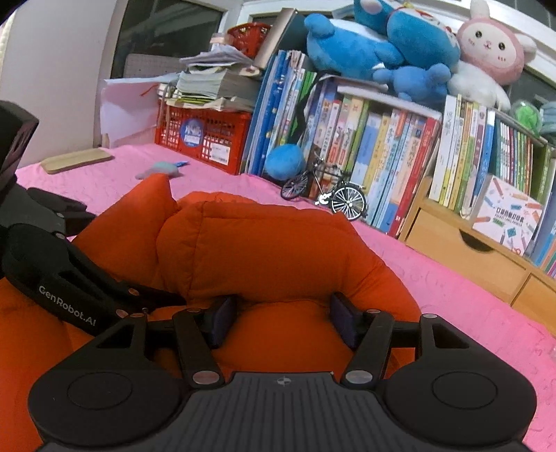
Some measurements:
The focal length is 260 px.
the spot at <439, 79> camera range = 13 inches
estimated 3D distance, the spot at <91, 118> to the spot at <116, 79> = 5 inches
farther target (the spot at <413, 140>, the spot at <91, 118>) = the spot at <91, 118>
the spot at <414, 231> depth estimate = 16 inches
farther object (the spot at <95, 154> | the spot at <217, 23>) = the spot at <217, 23>
d(the spot at <413, 140>, the spot at <217, 23>) = 30 inches
depth at the spot at <116, 79> = 19 inches
